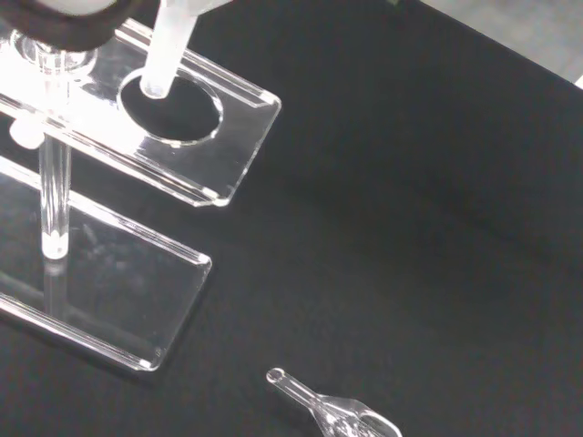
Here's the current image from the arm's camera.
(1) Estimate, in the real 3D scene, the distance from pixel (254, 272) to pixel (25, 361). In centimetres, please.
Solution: Somewhere around 16.7 cm.
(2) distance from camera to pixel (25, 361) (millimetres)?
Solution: Its depth is about 347 mm.
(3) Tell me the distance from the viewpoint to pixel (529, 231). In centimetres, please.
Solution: Roughly 56.7 cm.
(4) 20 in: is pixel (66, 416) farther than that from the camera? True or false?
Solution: False.
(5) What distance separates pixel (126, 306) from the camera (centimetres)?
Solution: Approximately 38.5 cm.
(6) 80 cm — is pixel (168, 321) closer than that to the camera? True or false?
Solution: True.
